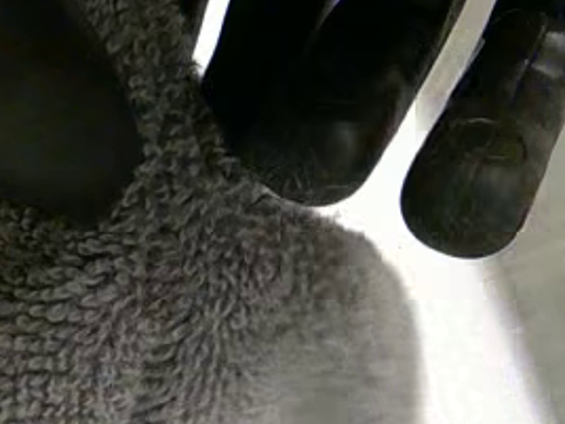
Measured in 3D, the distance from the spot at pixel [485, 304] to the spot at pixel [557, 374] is 80 millimetres.
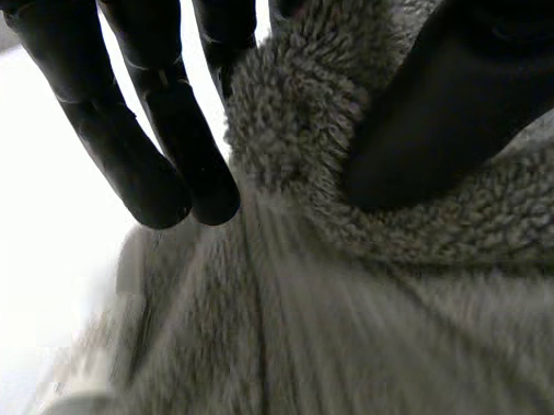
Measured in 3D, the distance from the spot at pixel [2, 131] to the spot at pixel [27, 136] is 36 millimetres.
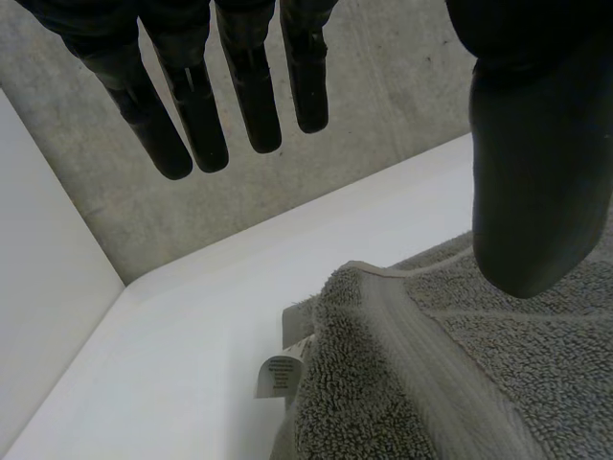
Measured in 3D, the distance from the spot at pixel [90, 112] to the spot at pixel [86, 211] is 164 millimetres.
